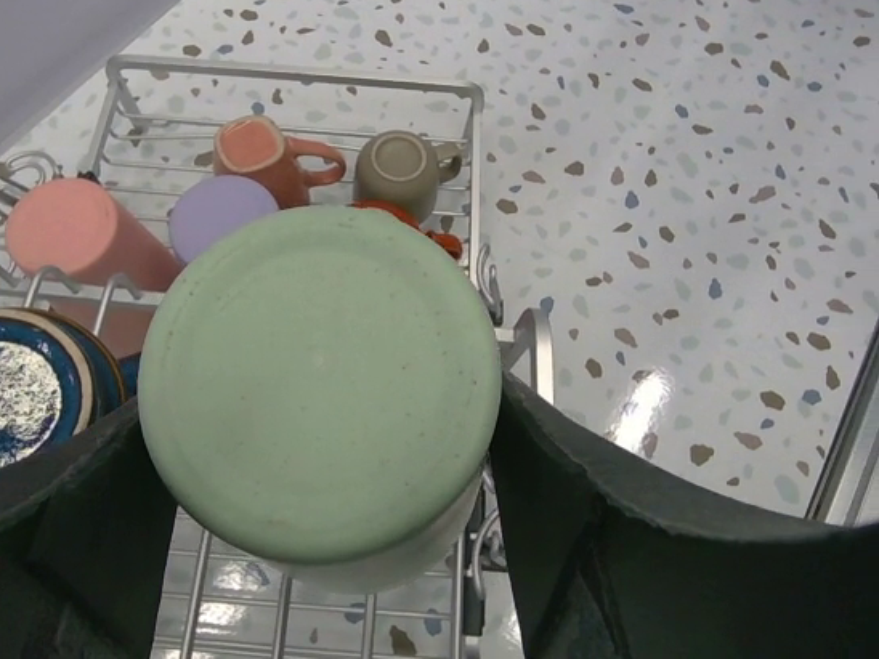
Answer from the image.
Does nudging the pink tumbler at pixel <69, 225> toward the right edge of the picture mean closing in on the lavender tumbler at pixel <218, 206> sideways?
Yes
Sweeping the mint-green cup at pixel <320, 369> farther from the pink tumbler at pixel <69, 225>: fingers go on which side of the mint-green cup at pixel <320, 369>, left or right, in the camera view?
Left
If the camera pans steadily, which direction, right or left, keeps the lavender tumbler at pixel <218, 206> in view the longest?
Left
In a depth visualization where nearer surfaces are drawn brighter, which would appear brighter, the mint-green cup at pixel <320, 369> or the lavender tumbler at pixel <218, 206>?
The mint-green cup
